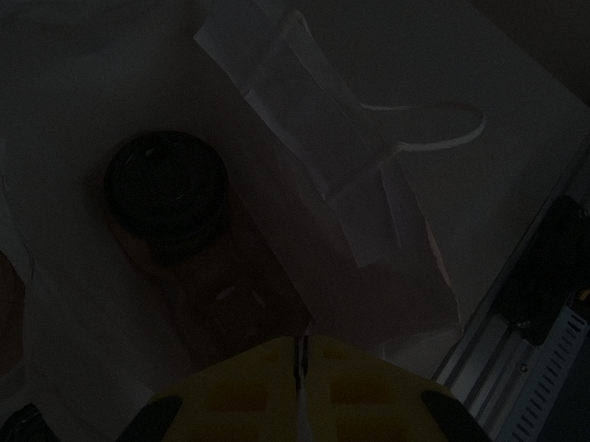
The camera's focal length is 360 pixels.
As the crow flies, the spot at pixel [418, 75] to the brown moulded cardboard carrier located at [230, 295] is 377 mm.
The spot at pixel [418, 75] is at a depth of 486 mm.
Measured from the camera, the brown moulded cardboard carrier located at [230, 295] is 349 mm away.
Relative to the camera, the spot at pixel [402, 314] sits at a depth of 186 mm.
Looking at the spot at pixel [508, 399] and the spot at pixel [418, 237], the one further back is the spot at pixel [508, 399].
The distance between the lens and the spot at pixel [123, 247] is 318 mm.
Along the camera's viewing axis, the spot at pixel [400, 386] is 65 mm out.
